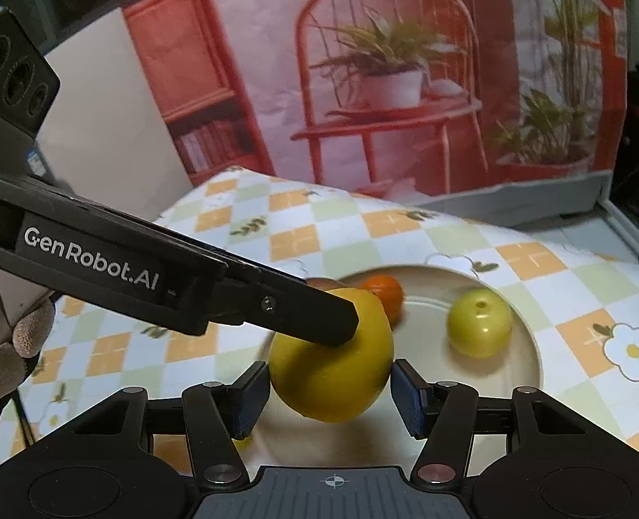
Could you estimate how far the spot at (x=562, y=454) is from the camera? 5.0 centimeters
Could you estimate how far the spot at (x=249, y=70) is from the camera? 70.7 centimeters
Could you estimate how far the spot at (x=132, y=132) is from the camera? 105.9 centimeters
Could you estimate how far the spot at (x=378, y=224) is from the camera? 40.3 centimeters
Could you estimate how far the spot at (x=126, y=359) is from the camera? 32.7 centimeters
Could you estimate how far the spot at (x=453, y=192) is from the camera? 92.0 centimeters
